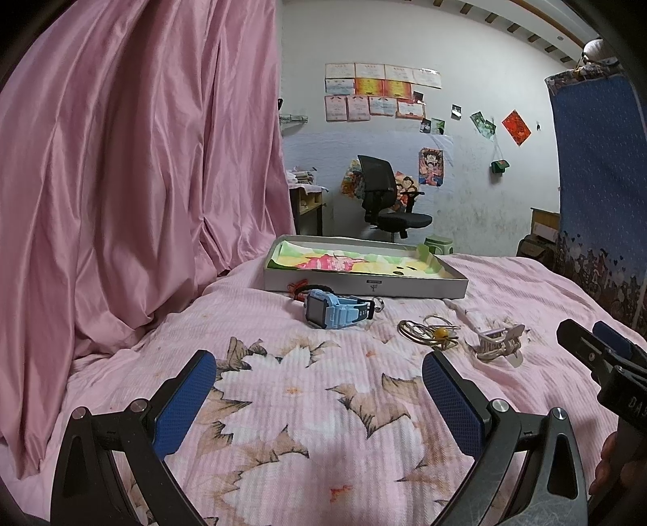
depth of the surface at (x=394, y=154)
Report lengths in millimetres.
2023

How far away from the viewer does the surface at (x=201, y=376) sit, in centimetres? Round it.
9

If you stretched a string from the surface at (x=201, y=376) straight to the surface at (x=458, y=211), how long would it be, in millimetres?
2565

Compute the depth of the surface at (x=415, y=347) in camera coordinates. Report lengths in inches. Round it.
9

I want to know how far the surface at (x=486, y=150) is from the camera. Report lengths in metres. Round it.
1.82

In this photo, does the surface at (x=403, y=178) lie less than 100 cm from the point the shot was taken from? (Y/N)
N

